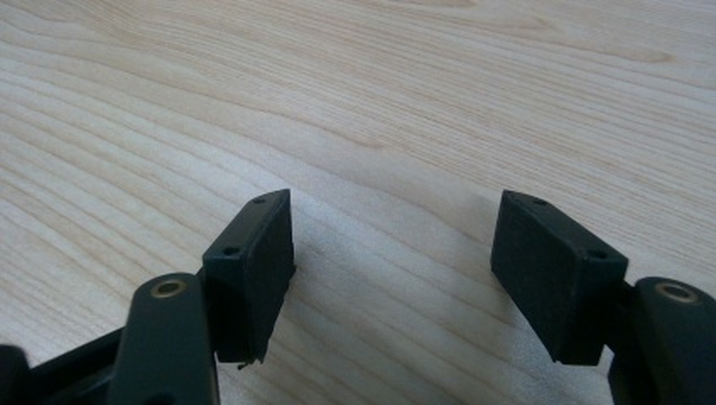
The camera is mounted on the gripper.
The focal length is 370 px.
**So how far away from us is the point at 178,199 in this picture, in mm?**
123 mm

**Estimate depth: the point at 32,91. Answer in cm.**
14.9 cm

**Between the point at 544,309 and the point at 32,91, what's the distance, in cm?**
19.8 cm

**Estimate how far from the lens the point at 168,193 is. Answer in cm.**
12.4 cm

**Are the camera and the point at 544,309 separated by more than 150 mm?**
No

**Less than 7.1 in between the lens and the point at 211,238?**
Yes

